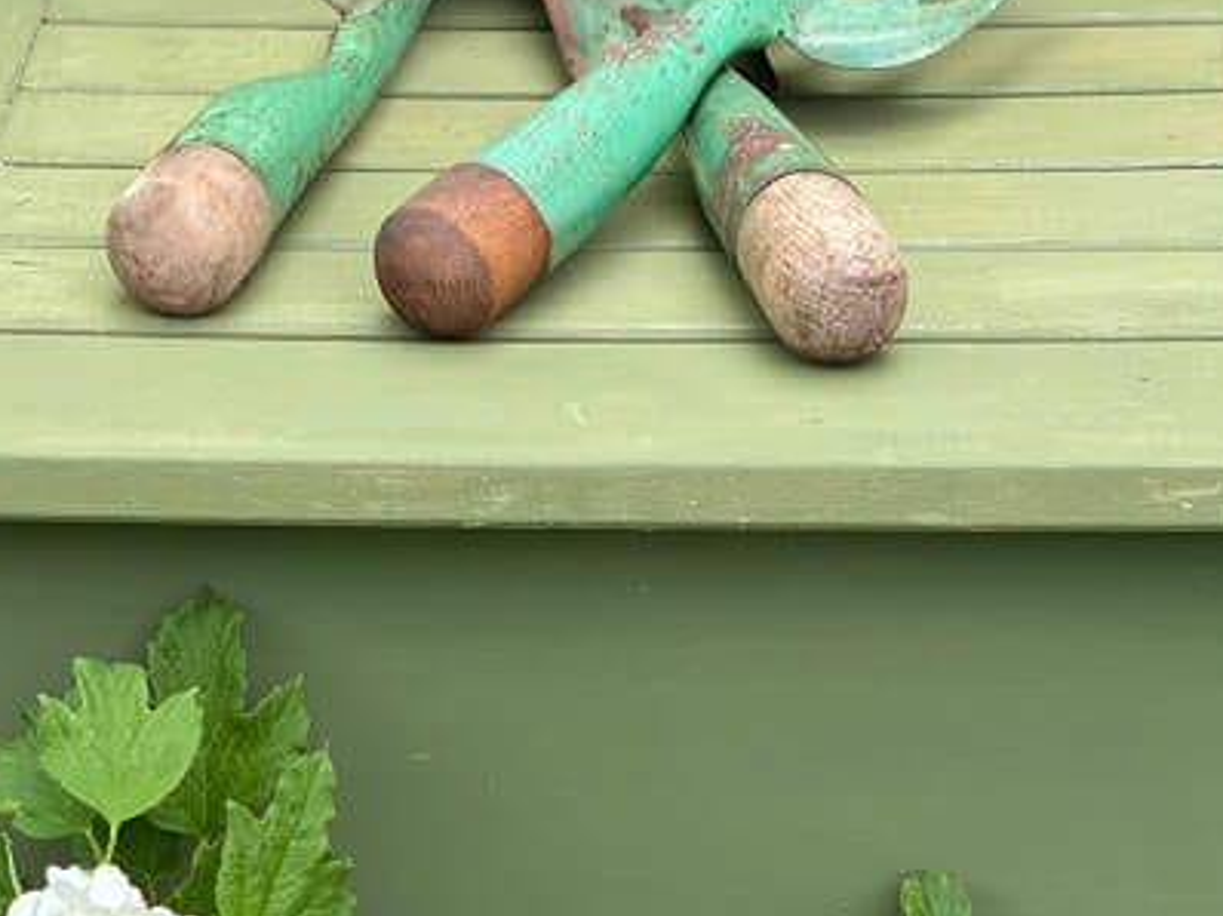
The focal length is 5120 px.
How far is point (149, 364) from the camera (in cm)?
132.6
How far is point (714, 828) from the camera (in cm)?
135.6
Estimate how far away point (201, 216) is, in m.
1.334
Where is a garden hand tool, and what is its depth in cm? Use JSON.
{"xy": [659, 93], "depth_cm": 138.3}
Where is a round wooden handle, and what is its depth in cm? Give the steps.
Pixel: (821, 265)
Endpoints: (775, 179), (868, 355)
Apparent size = sqrt((868 - 775)**2 + (355 - 179)**2) = 199 px
Physical size ~ 5.0 cm
Distance = focal length * physical size / apparent size = 5120 * 5.0 / 199 = 128.6 cm
